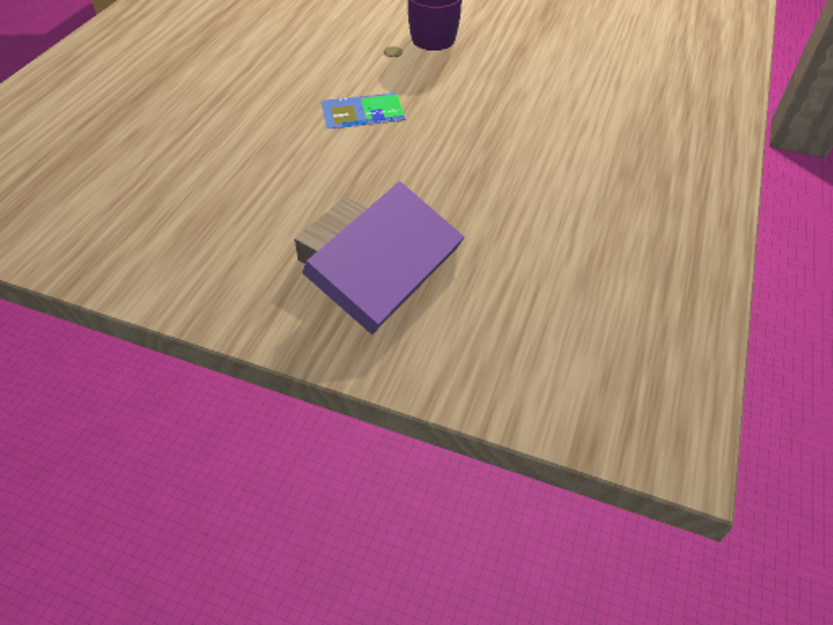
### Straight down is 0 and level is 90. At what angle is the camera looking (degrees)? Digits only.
40

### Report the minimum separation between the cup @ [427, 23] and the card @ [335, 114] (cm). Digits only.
10.0

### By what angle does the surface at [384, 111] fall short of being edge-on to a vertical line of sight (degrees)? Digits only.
90

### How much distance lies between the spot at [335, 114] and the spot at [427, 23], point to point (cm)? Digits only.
17.1

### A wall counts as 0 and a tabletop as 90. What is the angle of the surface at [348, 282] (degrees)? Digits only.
69

